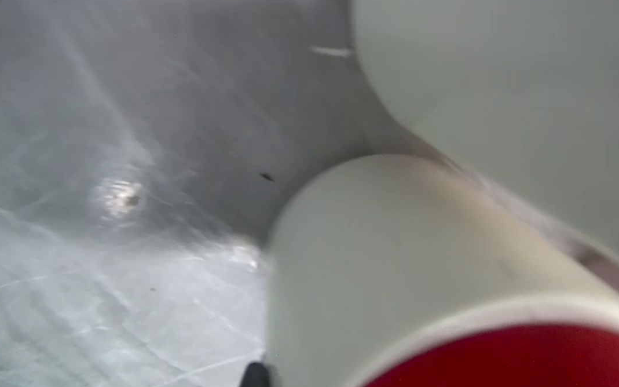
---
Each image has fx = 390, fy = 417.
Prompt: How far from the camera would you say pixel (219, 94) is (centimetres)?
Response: 12.2

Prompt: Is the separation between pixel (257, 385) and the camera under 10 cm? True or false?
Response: True

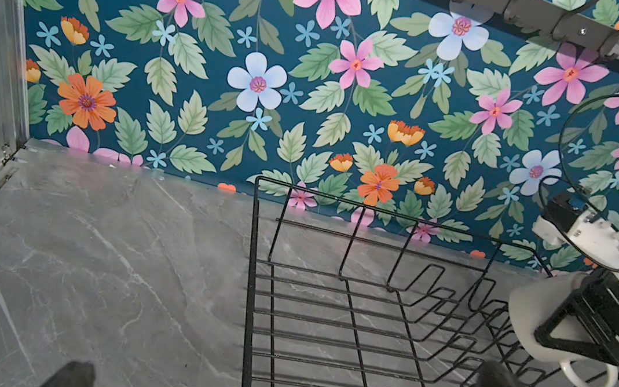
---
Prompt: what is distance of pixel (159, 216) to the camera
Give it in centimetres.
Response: 55.8

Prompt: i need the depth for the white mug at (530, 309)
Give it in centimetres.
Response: 46.7

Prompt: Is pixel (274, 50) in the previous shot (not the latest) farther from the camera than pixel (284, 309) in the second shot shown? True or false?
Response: False

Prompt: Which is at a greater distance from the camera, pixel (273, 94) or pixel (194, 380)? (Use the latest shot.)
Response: pixel (273, 94)

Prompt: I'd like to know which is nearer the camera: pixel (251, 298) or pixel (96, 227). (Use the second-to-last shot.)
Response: pixel (96, 227)

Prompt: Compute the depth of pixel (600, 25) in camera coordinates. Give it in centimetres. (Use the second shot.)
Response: 51.2

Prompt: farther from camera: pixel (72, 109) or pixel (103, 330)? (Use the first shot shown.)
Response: pixel (103, 330)

